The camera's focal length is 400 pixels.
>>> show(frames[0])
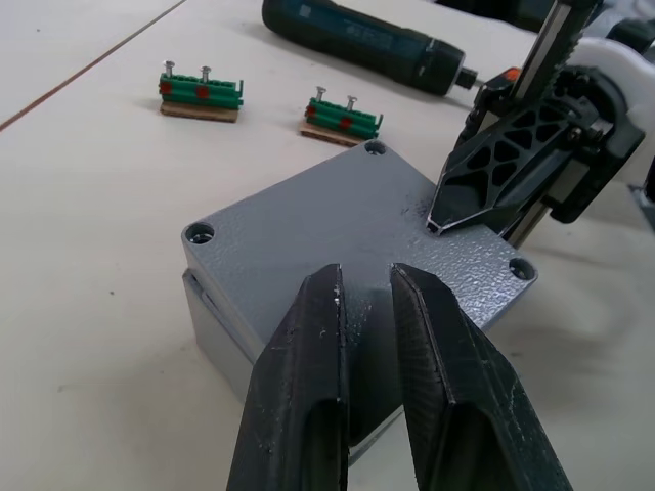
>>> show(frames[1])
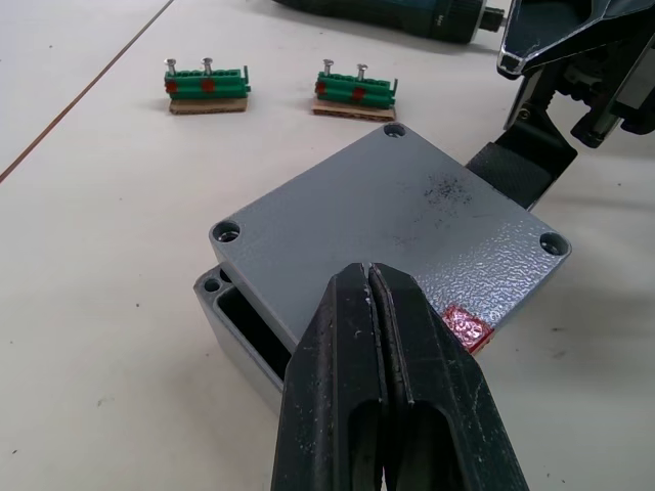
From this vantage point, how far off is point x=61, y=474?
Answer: 119 mm
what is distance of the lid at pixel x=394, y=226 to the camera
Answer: 117 mm
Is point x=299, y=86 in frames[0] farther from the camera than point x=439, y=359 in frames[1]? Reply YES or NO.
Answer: YES
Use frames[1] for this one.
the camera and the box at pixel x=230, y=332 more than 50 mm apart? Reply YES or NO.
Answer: YES
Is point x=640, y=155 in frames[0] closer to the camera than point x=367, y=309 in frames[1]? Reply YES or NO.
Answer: NO
